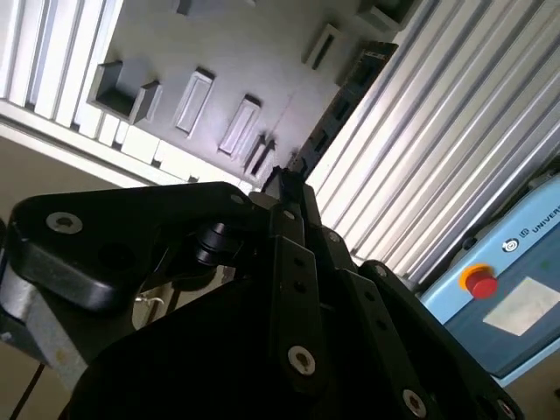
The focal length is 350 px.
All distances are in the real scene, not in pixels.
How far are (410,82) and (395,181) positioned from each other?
0.325 feet

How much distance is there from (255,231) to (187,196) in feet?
0.076

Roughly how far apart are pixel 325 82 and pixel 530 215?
0.245 m

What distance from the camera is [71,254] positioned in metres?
0.065

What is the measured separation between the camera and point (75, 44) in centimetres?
29.1

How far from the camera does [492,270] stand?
0.370 m

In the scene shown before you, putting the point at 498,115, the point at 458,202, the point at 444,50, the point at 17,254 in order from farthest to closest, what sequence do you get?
the point at 458,202, the point at 498,115, the point at 444,50, the point at 17,254

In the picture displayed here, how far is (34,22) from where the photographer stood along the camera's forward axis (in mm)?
282

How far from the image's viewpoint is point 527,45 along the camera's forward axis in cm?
30.7

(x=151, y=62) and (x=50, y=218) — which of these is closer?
(x=50, y=218)

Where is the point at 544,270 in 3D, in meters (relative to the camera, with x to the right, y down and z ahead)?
(0.299, 0.069, 0.386)

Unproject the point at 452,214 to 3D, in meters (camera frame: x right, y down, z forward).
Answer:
(0.195, 0.006, 0.386)

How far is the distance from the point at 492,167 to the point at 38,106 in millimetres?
448

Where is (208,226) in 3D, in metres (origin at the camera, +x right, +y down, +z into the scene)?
(-0.020, 0.005, 0.100)

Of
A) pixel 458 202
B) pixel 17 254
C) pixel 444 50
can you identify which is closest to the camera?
pixel 17 254

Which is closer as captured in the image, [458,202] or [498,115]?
[498,115]

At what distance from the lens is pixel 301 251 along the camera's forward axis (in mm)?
98

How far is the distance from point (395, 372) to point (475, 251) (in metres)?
0.349

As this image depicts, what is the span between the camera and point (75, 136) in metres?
0.327

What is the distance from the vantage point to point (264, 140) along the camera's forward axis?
32.7 centimetres

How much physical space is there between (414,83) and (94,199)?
31.4 cm

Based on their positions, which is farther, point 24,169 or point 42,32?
point 24,169

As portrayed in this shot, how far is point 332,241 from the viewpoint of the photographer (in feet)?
0.399
